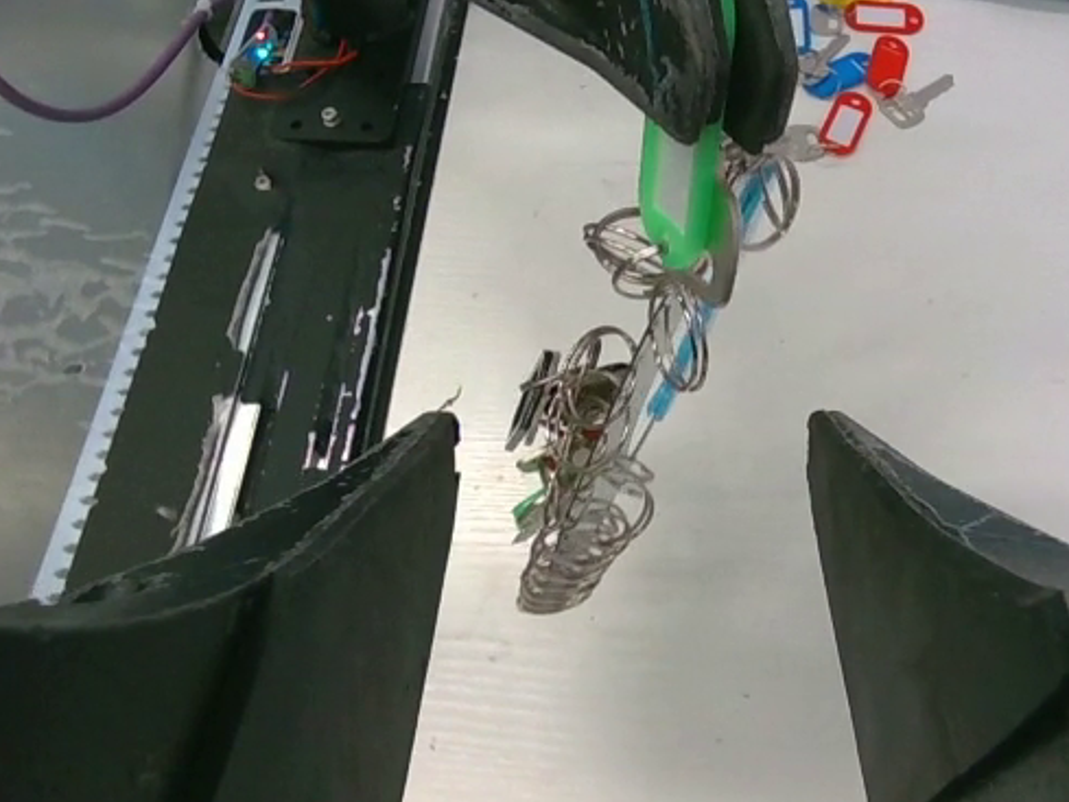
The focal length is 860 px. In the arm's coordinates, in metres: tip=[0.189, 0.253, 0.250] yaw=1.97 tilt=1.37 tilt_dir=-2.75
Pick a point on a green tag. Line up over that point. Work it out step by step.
Green tag: pixel (680, 197)
Going straight down, the gripper lands at: (627, 633)
Gap right in the picture ≈ 0.006 m
Gap up in the picture ≈ 0.026 m
Picture right, in the arm's axes = (cos(yaw), sin(yaw)) = (cos(1.97), sin(1.97)) = (-0.389, 0.921)
Picture up, in the arm's axes = (-sin(yaw), cos(yaw)) = (-0.921, -0.389)
Move = gap right · picture right + gap up · picture up = 0.006 · (-0.389, 0.921) + 0.026 · (-0.921, -0.389) = (-0.026, -0.005) m
Target = tip + move = (0.189, 0.253) + (-0.026, -0.005) = (0.163, 0.248) m
Distance to move = √((-0.026)² + (-0.005)²) = 0.026 m
Lined up before the move (within 0.02 m)? 0.026 ≥ 0.02, so no
